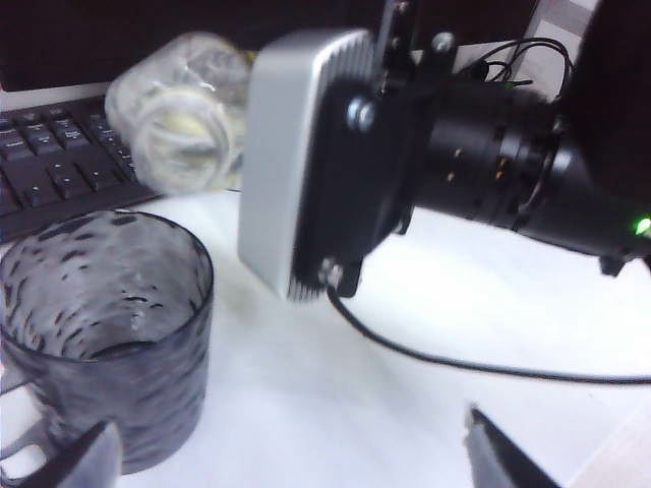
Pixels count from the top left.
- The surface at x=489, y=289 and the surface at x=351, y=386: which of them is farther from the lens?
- the surface at x=489, y=289
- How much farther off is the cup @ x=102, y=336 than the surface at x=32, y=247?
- 59 mm
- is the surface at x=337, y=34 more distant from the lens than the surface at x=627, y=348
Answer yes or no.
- no
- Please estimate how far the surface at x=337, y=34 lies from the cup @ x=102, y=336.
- 204 mm
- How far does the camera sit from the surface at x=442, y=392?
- 278 mm
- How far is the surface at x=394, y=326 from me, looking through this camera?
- 308 mm
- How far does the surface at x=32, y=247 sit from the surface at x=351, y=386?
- 175 mm
